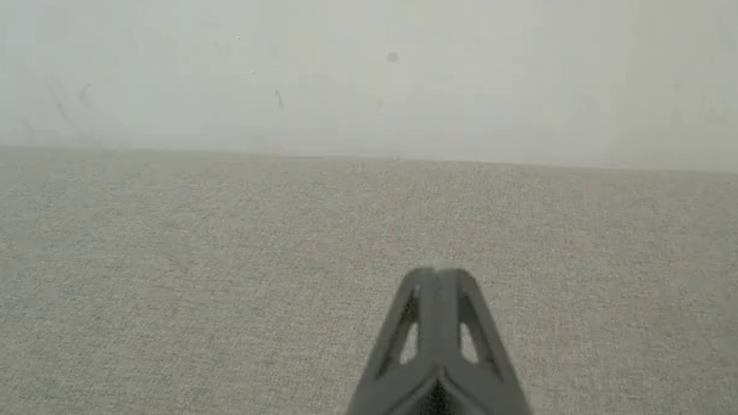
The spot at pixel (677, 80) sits 0.525 m from the camera.
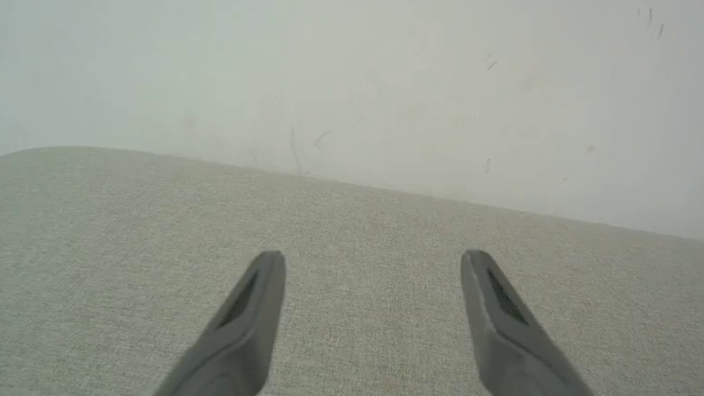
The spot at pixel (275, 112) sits 0.626 m from the camera.
